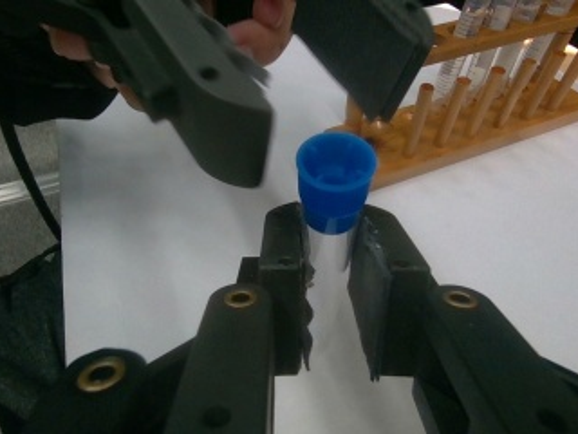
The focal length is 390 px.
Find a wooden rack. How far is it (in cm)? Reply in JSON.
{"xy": [436, 134], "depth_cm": 30.6}
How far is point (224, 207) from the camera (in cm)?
29.4
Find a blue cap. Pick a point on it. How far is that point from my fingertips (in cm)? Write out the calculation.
Where the fingertips would meet: pixel (319, 246), depth ≈ 11.2 cm
Blue cap: pixel (335, 156), depth ≈ 7.5 cm
Forward = object depth - fingertip depth = 7.5 - 11.2 = -3.7 cm
Right of the fingertips ≈ 0.0 cm
Down from the fingertips ≈ -2.0 cm
Distance = √(forward² + right² + down²) = √((-3.7)² + 0.0² + (-2.0)²) = 4.2 cm
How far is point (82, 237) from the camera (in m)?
0.28
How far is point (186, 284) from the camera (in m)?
0.25
